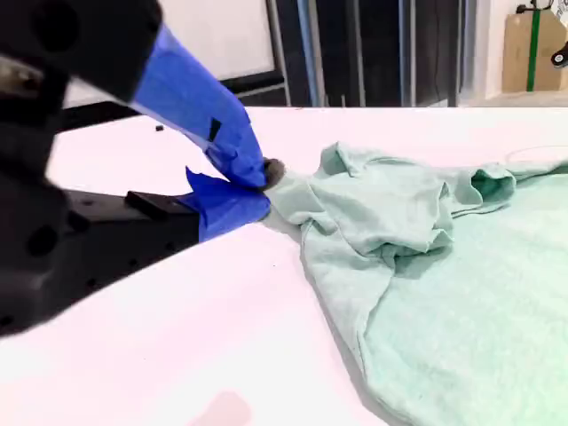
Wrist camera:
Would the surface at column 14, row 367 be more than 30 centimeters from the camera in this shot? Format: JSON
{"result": false}
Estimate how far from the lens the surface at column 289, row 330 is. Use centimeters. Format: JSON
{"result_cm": 19.8}
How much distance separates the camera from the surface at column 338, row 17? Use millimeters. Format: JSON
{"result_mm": 1894}
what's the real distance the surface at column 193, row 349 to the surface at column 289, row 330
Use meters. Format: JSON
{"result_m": 0.049}
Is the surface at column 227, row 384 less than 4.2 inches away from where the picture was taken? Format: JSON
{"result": false}
